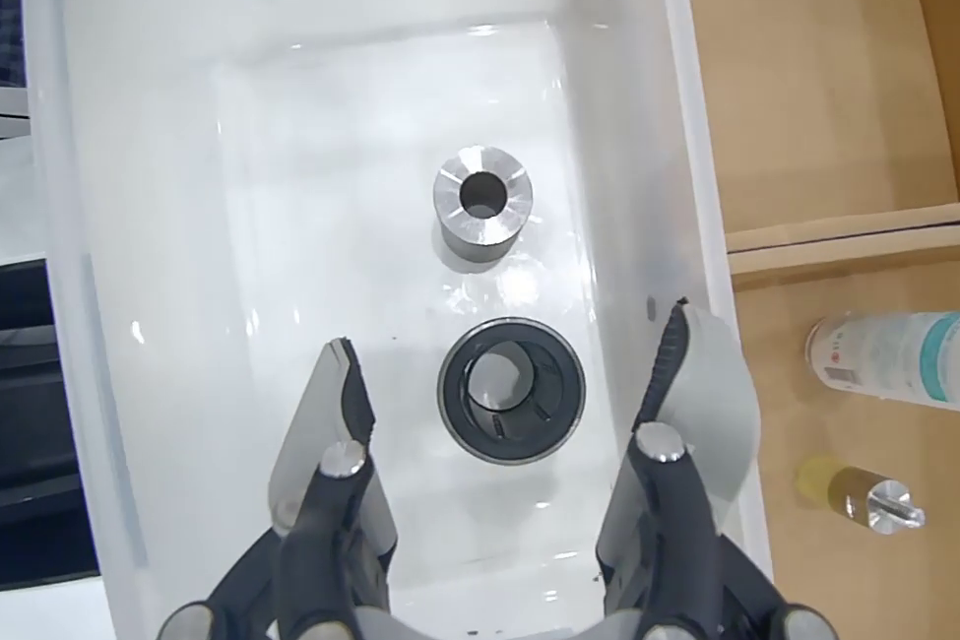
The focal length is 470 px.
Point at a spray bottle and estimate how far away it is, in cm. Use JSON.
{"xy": [938, 368], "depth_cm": 16.8}
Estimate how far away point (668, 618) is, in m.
0.061
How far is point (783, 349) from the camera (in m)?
0.243
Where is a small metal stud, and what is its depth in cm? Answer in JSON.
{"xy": [876, 508], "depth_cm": 20.1}
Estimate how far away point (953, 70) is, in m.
0.237
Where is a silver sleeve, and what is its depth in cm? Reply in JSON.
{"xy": [480, 202], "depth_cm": 18.9}
